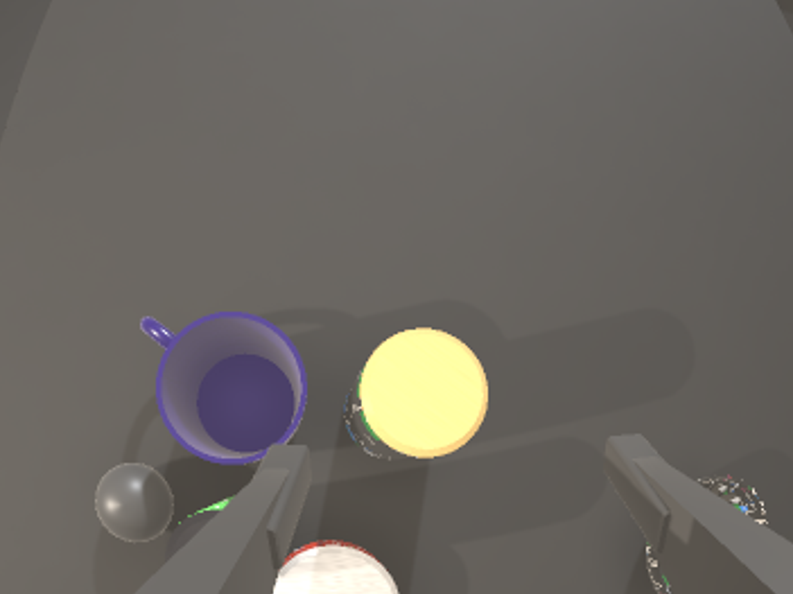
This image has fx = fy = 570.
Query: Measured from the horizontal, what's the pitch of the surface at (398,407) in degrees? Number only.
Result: 0
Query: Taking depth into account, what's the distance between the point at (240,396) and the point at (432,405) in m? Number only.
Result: 0.161
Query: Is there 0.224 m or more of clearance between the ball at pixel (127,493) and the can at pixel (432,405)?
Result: nope
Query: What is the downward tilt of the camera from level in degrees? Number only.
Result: 71
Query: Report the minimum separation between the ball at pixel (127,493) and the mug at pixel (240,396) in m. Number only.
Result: 0.034
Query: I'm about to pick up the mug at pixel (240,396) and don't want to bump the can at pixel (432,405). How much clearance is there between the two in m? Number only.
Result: 0.026
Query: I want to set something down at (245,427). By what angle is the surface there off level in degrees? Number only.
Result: 0
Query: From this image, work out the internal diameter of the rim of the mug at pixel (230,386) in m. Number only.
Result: 0.078
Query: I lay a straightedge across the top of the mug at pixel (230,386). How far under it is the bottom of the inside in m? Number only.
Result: 0.085
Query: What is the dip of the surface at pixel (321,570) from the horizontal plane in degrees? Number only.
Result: 0
